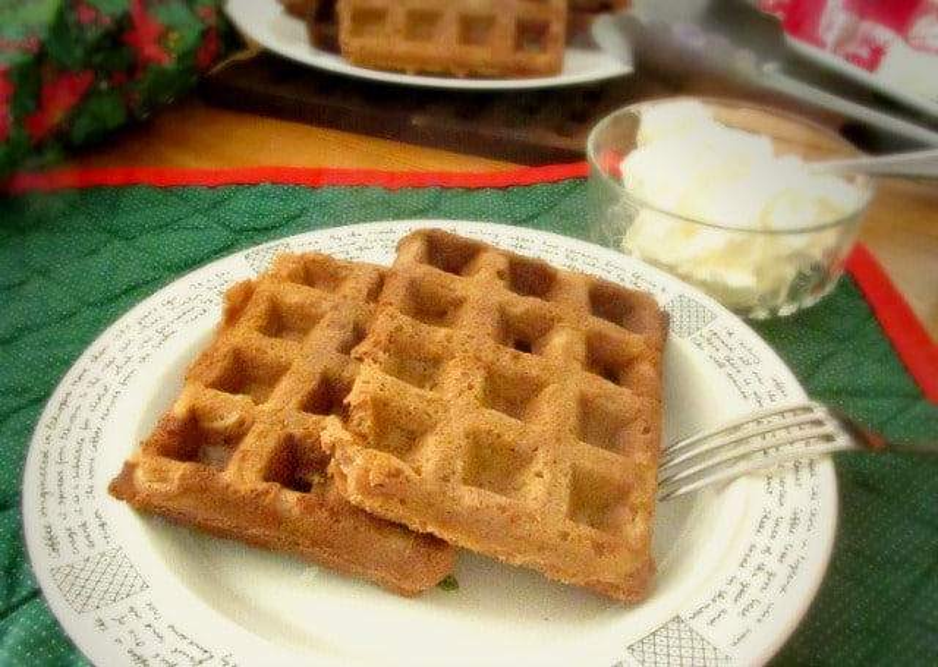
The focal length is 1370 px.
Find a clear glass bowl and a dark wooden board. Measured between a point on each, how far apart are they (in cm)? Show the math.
Clear glass bowl: at (718, 239), depth: about 51.9 cm
Dark wooden board: at (430, 109), depth: about 66.3 cm
Offset across the image: about 13.5 cm
Depth offset = 66.3 - 51.9 = 14.4 cm
Straight-line distance = sqrt(offset across the image^2 + depth offset^2) = sqrt(13.5^2 + 14.4^2) = 19.7 cm
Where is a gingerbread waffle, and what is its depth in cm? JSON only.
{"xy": [510, 412], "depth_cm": 45.2}
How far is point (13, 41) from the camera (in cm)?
56.4
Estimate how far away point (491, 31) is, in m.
0.664
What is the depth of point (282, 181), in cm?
61.8
